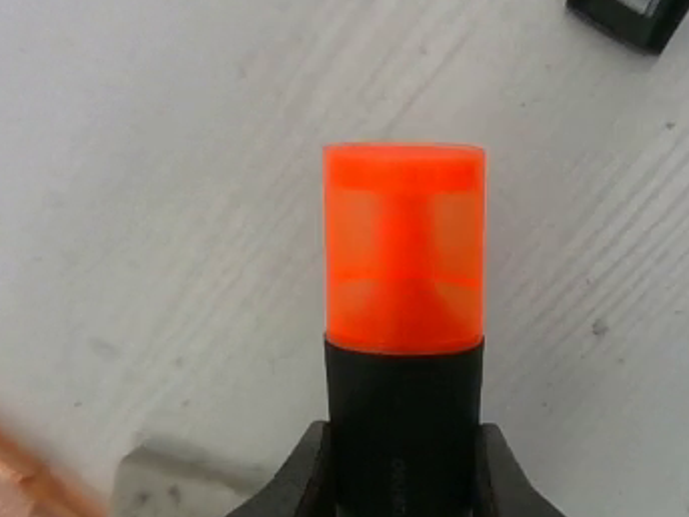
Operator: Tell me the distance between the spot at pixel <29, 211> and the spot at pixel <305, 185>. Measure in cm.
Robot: Roughly 7 cm.
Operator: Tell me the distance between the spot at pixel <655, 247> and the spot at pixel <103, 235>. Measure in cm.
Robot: Roughly 14 cm.
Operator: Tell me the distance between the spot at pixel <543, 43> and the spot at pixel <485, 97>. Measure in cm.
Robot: Roughly 2 cm.
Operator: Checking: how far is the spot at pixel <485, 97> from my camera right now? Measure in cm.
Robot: Maybe 18 cm.
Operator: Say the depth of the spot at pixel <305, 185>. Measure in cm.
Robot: Looks like 19 cm.
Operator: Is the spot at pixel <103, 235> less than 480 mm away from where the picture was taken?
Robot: Yes.
